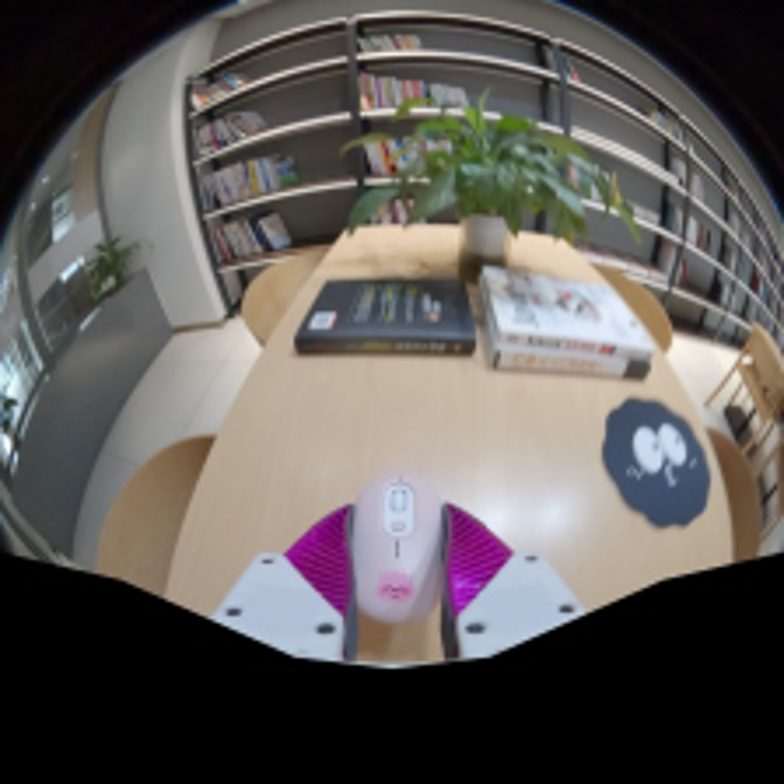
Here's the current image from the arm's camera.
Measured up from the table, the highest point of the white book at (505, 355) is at 3 centimetres.
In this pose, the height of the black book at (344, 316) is 3 centimetres.
